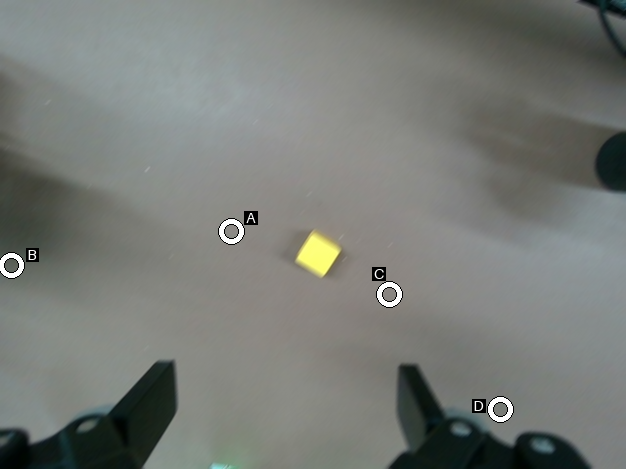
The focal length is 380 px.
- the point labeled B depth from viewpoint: 64cm
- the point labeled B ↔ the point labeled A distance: 39cm
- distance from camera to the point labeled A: 63cm
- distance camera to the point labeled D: 66cm
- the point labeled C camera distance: 63cm
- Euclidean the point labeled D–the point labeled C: 29cm
